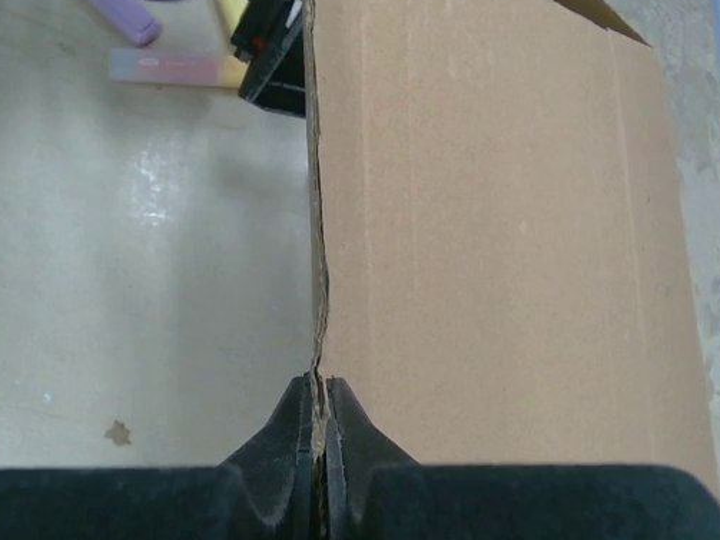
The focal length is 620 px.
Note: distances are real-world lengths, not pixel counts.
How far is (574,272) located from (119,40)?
0.354 meters

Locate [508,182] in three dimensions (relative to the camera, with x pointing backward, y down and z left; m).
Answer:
(-0.220, -0.031, -0.052)

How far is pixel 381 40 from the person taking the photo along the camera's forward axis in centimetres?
19.6

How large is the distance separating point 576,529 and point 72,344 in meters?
0.400

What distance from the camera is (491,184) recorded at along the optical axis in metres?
0.215

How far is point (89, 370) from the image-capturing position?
0.384 metres

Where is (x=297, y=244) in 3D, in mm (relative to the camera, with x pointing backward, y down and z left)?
(-448, -19, 46)

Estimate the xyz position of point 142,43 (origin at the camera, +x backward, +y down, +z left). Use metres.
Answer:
(-0.425, -0.159, 0.153)

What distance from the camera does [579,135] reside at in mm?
249

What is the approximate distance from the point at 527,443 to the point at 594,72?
15.7 cm

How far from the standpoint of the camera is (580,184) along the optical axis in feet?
0.801

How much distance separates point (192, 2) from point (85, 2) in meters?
0.075

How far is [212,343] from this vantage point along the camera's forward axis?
41.4cm

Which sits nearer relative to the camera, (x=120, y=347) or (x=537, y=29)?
(x=537, y=29)

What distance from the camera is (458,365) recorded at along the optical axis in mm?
192

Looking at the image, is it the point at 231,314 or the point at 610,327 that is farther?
the point at 231,314

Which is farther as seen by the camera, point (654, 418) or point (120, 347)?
point (120, 347)

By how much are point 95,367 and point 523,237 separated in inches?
11.34

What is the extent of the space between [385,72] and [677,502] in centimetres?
17.7

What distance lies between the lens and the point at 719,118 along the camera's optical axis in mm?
633

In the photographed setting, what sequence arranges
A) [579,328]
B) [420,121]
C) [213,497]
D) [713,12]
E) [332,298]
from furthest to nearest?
[713,12]
[579,328]
[420,121]
[332,298]
[213,497]

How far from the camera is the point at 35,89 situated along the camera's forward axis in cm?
40.0

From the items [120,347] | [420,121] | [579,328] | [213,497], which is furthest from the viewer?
[120,347]
